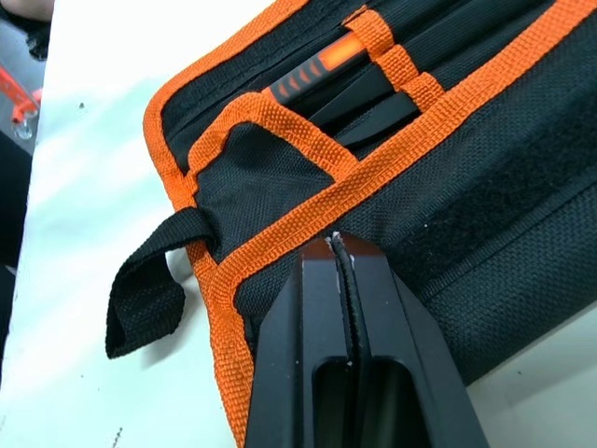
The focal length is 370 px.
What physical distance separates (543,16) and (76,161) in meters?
0.20

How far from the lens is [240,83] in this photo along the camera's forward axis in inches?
5.58

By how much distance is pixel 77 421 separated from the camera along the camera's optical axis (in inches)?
4.48

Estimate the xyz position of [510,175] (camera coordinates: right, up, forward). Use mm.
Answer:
(52, 11, 88)

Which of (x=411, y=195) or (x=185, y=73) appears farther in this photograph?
(x=185, y=73)

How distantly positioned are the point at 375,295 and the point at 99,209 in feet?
0.44

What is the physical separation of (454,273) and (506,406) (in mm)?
31

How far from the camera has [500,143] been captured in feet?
0.30

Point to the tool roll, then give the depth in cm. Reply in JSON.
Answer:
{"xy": [485, 187], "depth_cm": 8.9}

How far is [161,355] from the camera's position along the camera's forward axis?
0.11m

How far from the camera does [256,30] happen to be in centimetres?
14.3

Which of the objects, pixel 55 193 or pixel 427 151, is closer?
pixel 427 151

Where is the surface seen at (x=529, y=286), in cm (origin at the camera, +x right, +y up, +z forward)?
(5.0, -1.4, 7.8)

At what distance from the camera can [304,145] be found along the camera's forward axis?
0.12 meters

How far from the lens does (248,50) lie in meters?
0.14

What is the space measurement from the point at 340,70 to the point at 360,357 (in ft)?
0.32

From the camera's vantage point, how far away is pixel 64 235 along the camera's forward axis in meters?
0.16
